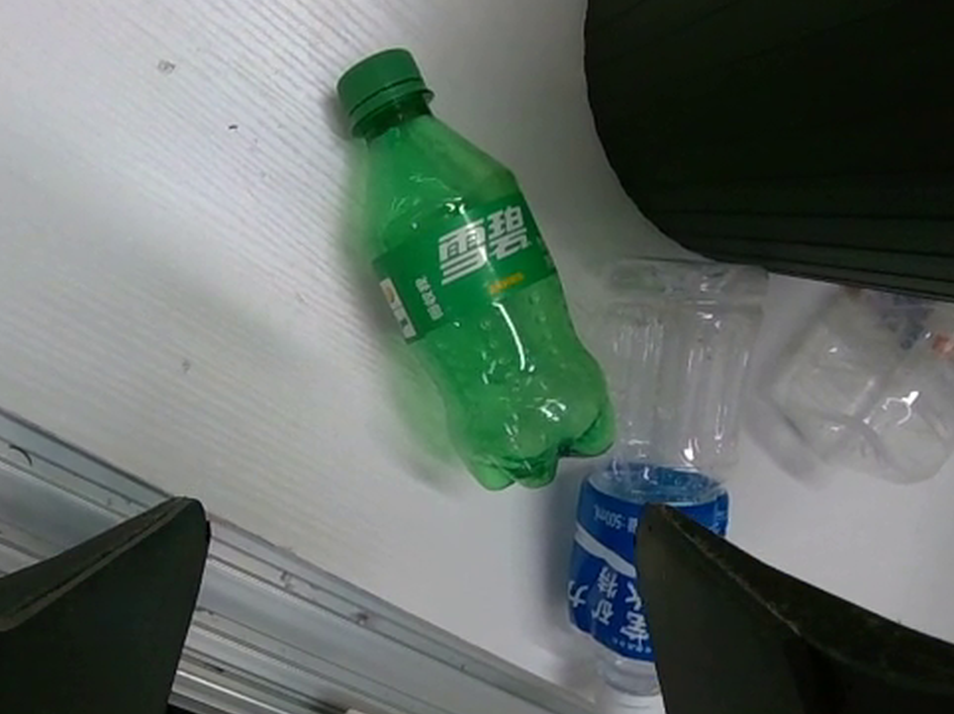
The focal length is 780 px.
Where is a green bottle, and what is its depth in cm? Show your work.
Position in the image: (470, 315)
Opposite edges: (371, 57), (553, 476)
Size in the image = √((553 − 371)² + (476 − 57)²) = 457 px
Physical size ≈ 15.9 cm
Depth = focal length × physical size ÷ size in the image = 780 × 15.9 ÷ 457 = 27.1 cm
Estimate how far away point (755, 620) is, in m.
0.091
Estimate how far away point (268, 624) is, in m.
0.329
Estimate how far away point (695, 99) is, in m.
0.250
